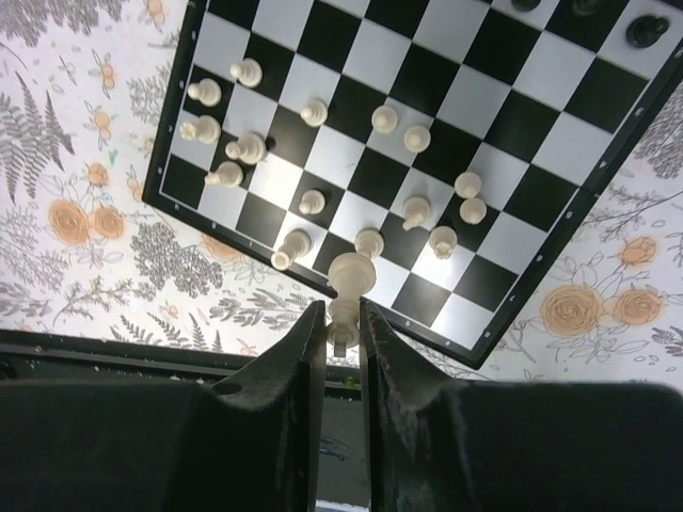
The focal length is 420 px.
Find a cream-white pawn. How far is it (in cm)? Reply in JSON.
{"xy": [248, 148], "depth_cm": 26.6}
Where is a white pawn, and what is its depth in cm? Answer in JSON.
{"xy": [248, 72], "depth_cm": 25.7}
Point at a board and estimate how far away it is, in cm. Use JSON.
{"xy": [535, 100], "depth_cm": 23.6}
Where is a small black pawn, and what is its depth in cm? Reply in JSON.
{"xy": [646, 29], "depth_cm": 21.1}
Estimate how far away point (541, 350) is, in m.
0.30
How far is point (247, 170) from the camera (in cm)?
28.8
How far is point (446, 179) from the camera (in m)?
0.26
